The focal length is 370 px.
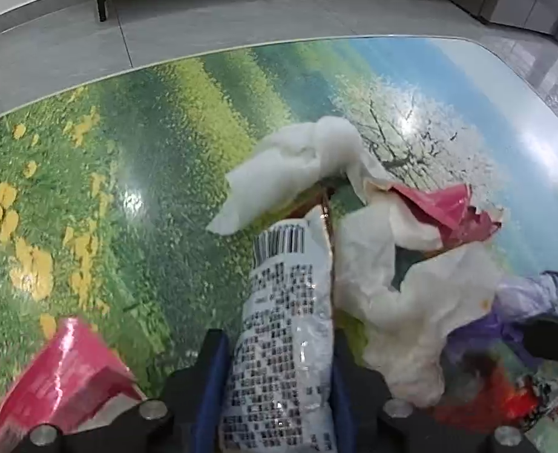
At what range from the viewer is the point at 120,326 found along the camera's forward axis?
13.1 cm

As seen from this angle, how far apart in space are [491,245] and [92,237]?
0.193 m

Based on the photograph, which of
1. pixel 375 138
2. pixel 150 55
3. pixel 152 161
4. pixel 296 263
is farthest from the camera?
pixel 150 55

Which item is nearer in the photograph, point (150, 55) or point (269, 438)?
point (269, 438)

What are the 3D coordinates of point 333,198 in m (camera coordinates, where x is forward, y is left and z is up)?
(0.173, -0.026, 0.013)

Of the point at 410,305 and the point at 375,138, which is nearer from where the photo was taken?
the point at 410,305

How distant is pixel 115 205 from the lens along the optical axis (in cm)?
16.0

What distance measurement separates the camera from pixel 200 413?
0.076 meters

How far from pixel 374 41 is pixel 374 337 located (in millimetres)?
236

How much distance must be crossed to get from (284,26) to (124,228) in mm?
1262

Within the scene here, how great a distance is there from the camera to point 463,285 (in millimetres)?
121

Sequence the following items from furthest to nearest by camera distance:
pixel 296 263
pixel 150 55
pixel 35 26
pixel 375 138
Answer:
1. pixel 35 26
2. pixel 150 55
3. pixel 375 138
4. pixel 296 263

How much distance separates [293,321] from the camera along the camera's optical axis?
102mm

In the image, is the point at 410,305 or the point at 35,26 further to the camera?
the point at 35,26

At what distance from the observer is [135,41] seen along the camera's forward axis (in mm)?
1072

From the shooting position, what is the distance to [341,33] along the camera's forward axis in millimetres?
1214

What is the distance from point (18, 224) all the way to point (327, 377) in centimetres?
15.5

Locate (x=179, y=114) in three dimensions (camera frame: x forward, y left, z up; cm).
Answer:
(19.5, 5.5, 6.3)

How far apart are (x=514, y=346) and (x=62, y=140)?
0.246 m

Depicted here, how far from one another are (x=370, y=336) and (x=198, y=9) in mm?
1443

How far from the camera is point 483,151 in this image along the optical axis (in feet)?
0.689

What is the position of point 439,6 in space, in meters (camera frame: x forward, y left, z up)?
(1.609, -0.859, 1.187)

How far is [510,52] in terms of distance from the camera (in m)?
1.454
